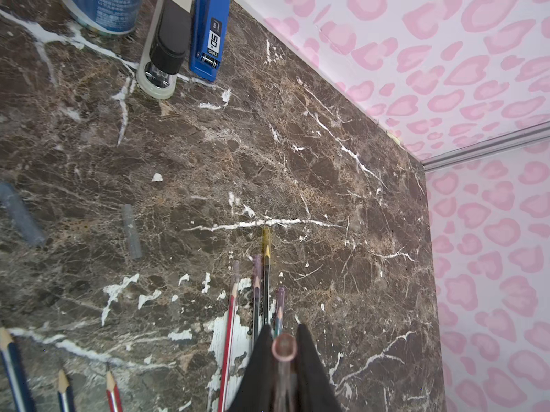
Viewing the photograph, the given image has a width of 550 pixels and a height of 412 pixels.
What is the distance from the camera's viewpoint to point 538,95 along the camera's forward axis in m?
0.49

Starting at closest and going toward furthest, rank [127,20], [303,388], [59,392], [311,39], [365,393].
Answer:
[303,388] → [59,392] → [127,20] → [365,393] → [311,39]

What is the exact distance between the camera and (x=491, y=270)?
0.60 meters

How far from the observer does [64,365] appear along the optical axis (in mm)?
183

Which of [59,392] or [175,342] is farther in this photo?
[175,342]

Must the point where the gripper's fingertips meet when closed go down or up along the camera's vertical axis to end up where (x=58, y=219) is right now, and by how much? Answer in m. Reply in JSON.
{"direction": "up", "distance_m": 0.040}

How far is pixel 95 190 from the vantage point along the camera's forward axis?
21.3cm

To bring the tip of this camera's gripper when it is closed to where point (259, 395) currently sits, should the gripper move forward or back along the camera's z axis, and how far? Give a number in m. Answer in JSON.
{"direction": "back", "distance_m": 0.035}

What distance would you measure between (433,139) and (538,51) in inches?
10.41

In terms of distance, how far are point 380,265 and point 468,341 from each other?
1.314ft

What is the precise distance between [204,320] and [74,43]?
0.28 m

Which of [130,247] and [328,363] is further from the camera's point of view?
[328,363]

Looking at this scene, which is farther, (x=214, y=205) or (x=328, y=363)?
(x=328, y=363)

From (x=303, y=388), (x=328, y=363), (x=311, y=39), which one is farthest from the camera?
(x=311, y=39)

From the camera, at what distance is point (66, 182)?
0.20 meters

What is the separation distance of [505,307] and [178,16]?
86.6cm

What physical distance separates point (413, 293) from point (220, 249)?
508 mm

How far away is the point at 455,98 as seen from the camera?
520 millimetres

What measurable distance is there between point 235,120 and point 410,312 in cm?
54.4

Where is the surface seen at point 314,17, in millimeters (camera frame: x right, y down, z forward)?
(69, -308, 399)

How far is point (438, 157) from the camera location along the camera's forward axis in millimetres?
728

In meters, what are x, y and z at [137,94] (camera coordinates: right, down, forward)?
(-0.143, -0.110, 0.247)

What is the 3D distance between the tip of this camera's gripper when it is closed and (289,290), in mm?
238

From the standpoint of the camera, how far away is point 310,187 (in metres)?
0.39

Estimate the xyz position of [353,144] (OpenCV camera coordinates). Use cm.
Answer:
(17.2, -12.6, 49.4)

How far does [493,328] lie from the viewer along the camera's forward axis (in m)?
0.57

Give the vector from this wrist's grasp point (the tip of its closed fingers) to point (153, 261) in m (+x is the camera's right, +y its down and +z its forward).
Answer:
(-0.122, 0.001, 0.136)
